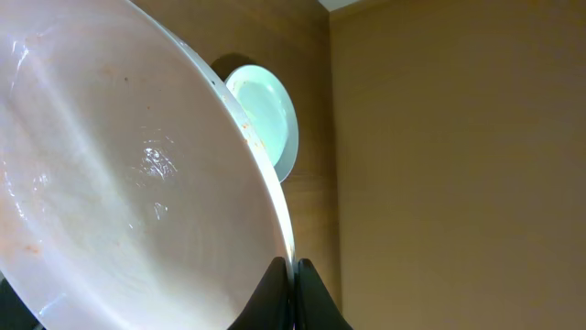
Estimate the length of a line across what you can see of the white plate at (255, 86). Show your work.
Physical size ~ 18.2 cm
Edge pixels: (244, 66), (295, 158)
Size in the image = sqrt((295 - 244)**2 + (158 - 66)**2) = 105 px
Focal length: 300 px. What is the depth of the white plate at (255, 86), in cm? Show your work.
Distance = focal length * physical size / size in the image = 300 * 18.2 / 105 = 52.0 cm
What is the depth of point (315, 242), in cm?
63.1
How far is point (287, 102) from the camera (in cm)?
53.5
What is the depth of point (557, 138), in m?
0.517
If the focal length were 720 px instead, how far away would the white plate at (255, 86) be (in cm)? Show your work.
Distance = focal length * physical size / size in the image = 720 * 18.2 / 105 = 124.8 cm
